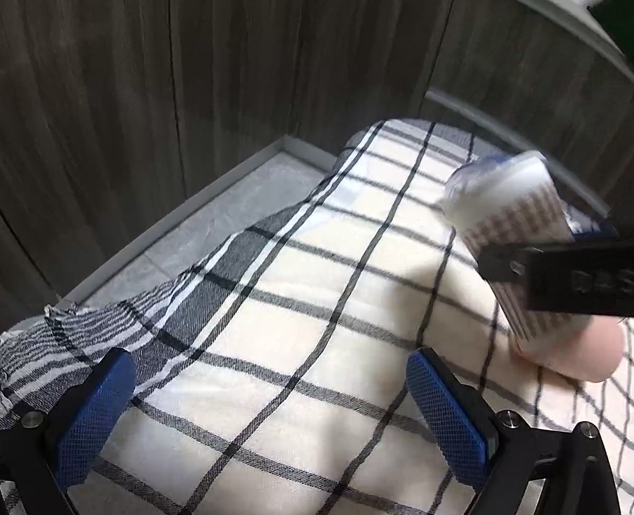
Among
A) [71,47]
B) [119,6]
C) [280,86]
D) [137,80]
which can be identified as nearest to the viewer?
[71,47]

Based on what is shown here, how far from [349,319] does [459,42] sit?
734mm

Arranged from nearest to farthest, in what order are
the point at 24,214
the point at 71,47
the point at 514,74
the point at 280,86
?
the point at 71,47
the point at 24,214
the point at 514,74
the point at 280,86

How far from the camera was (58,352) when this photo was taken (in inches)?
5.08

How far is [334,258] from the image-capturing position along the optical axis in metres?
0.241

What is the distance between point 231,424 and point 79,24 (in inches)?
21.05

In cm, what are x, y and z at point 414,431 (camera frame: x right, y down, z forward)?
(6.2, 10.3, 17.2)

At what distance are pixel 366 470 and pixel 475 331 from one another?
13.3 centimetres

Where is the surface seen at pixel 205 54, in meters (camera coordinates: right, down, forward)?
(-0.216, -0.422, 0.553)

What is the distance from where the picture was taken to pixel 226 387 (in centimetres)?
16.7

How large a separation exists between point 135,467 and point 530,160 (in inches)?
10.12

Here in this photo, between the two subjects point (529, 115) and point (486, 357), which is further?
point (529, 115)

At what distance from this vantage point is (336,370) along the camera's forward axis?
188 mm

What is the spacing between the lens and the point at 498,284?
0.494ft

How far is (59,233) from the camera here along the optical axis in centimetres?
46.7

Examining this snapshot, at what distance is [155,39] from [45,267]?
18.66 inches

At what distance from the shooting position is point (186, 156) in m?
0.689

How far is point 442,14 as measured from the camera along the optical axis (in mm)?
564

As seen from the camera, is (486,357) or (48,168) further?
(48,168)

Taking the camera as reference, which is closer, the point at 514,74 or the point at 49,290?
the point at 49,290

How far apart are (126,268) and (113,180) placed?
10.44 inches

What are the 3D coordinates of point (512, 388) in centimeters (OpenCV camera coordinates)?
(15.2, 9.7, 20.2)

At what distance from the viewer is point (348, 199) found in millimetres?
287
